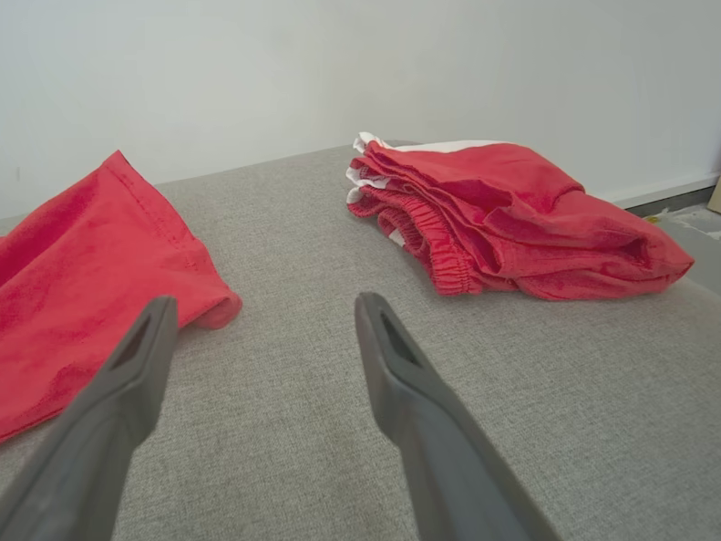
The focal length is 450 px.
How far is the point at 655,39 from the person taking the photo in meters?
0.79

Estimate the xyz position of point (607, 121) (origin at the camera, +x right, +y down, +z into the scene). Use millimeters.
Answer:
(415, -253, 841)

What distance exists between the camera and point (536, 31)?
70.6 centimetres

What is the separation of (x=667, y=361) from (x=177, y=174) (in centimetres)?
56.4

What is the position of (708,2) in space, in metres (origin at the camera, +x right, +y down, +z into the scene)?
(0.551, -0.426, 0.797)

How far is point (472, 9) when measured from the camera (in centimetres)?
65.4

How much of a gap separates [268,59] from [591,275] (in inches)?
19.03

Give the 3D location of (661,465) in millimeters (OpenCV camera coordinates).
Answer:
(119, 78, 192)

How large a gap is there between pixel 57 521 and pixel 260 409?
14.8 centimetres

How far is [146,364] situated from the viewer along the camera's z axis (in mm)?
80

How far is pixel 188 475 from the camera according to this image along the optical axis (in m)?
0.17

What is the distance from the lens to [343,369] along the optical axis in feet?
0.71

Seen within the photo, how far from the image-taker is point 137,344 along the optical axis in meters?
0.09

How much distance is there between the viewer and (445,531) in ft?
0.21

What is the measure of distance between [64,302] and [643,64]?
3.019ft

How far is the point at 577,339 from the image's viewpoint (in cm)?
24.3

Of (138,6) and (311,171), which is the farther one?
(138,6)

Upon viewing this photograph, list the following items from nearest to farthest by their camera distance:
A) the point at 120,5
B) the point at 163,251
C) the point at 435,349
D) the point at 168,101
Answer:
the point at 435,349 < the point at 163,251 < the point at 120,5 < the point at 168,101

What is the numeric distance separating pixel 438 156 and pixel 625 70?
63.6cm

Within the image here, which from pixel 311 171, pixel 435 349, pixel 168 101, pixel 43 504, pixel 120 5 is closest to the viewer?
pixel 43 504

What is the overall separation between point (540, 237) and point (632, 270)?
0.06m

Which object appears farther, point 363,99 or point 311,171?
point 363,99

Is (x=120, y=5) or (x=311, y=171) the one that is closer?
(x=311, y=171)
